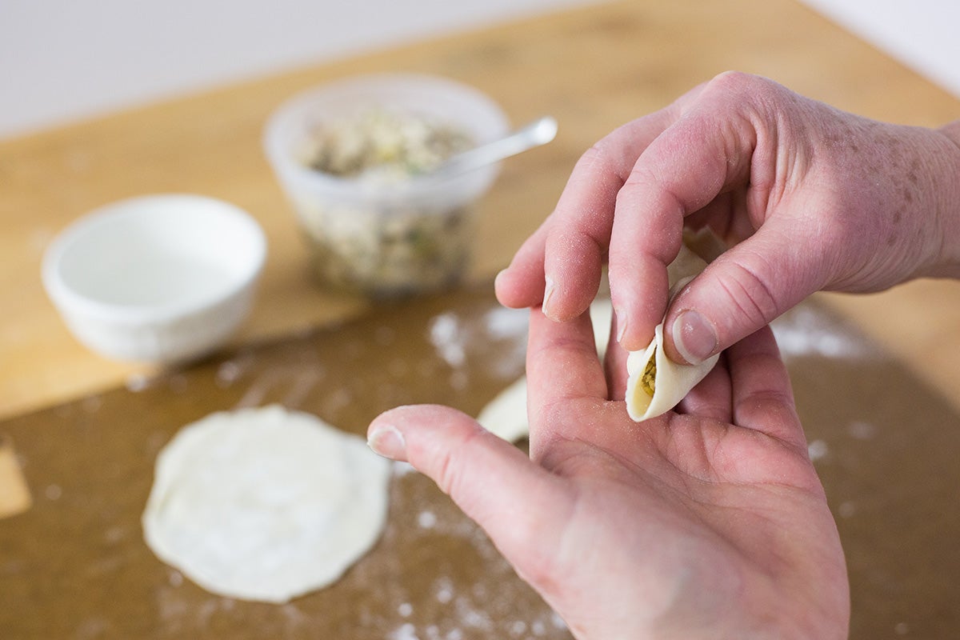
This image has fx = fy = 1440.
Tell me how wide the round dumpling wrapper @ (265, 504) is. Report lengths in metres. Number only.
0.095

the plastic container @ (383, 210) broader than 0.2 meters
nope

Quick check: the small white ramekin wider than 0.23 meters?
nope

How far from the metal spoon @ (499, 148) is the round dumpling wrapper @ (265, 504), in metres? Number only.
0.184

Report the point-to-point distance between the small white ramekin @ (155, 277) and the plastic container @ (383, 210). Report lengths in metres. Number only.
0.109

